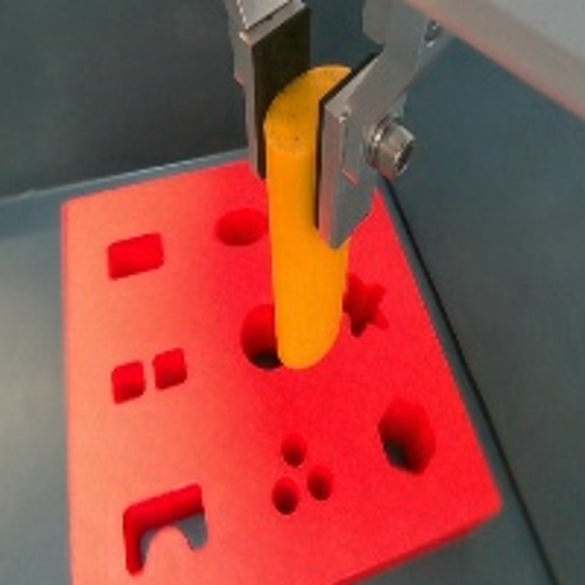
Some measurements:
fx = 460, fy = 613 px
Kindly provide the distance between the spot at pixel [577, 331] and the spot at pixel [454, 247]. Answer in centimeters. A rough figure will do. 10
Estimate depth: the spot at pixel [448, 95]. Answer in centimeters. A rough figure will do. 39
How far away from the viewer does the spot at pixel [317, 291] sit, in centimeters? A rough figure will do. 18
